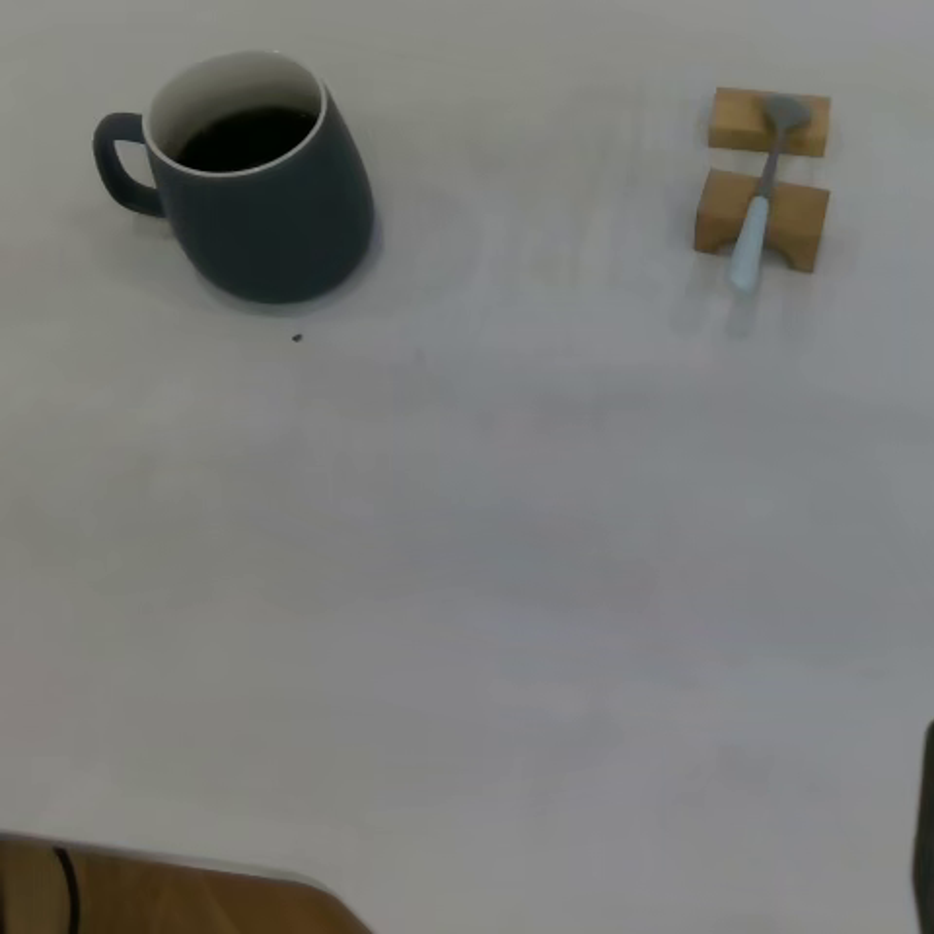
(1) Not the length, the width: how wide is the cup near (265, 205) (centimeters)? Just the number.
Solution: 9.4
